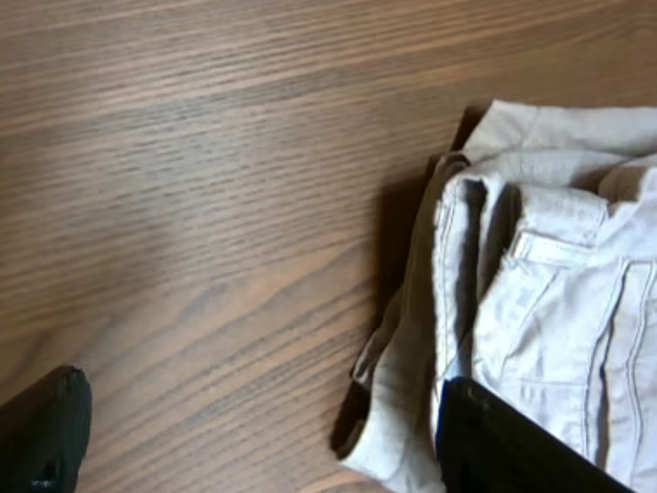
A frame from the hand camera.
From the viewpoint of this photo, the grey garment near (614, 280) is 30.6 centimeters away.
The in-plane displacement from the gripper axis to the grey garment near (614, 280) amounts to 19.0 centimeters right and 10.3 centimeters down.
